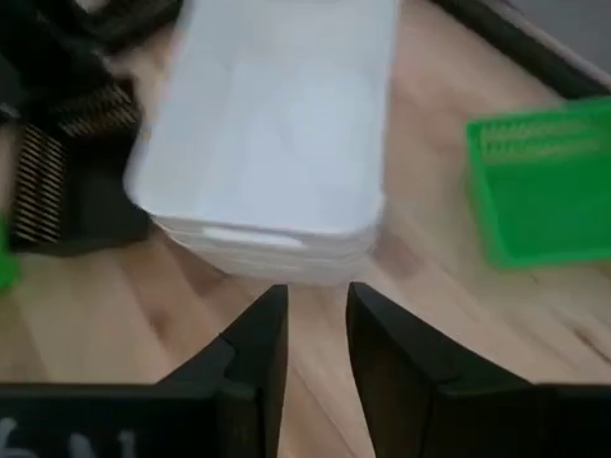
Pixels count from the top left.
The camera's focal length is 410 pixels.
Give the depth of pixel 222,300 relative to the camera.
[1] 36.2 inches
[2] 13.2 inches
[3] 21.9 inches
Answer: 2
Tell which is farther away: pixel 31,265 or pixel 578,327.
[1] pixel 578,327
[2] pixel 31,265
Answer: 2
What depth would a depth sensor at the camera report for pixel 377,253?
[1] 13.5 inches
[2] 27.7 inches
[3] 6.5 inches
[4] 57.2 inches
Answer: 1
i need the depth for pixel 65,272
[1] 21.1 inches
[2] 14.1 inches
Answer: 2
